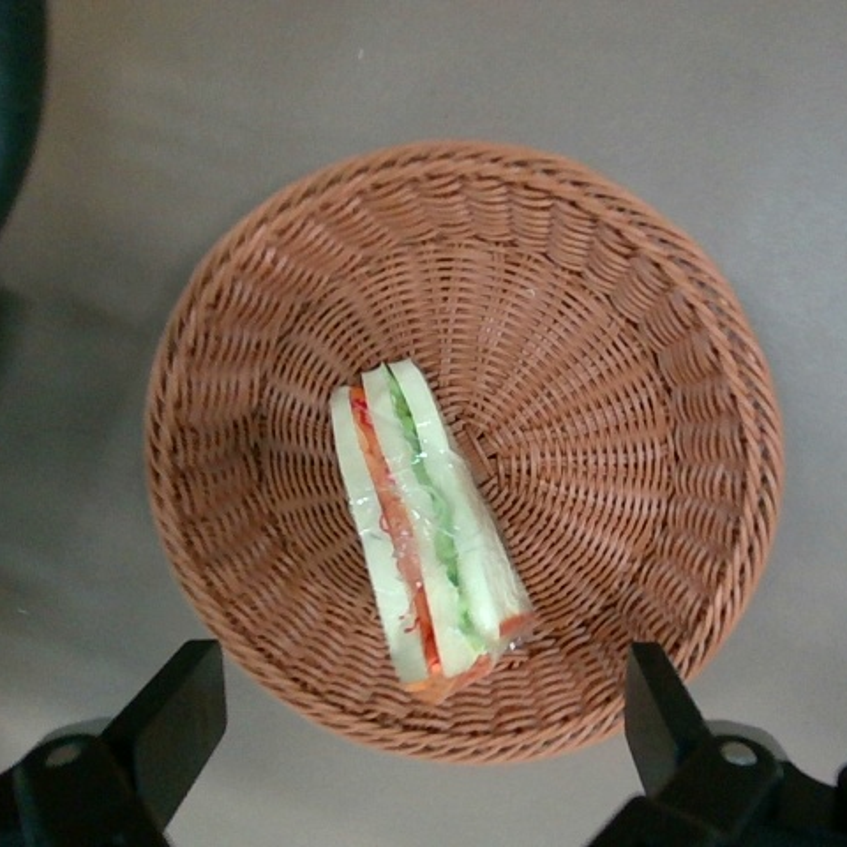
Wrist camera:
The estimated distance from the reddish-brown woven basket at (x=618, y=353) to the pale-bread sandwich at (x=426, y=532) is 0.130 m.
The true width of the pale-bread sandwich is 0.053 m.
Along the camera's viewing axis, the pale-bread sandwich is 0.276 m out.
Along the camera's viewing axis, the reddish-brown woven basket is 0.330 m out.
